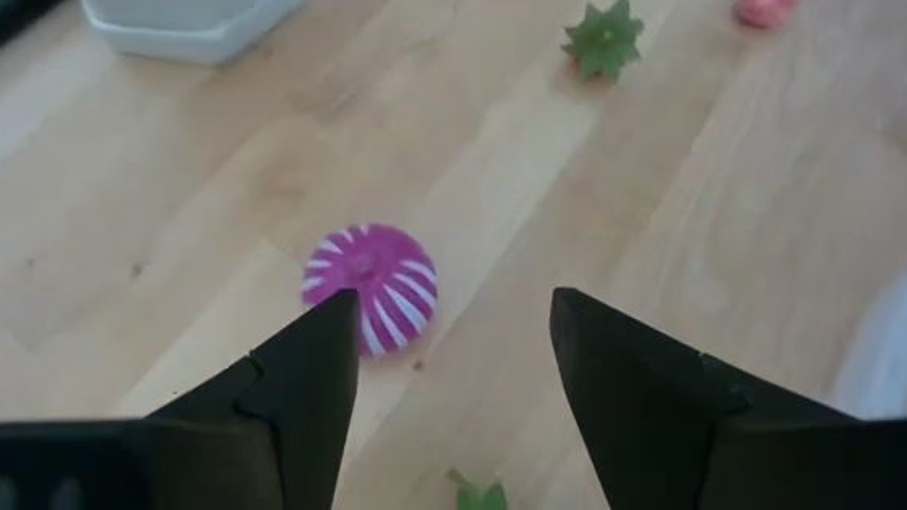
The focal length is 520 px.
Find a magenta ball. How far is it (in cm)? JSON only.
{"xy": [370, 259], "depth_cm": 20.0}
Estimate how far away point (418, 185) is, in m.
0.259
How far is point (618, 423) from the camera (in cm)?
7.9
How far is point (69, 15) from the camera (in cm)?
30.7
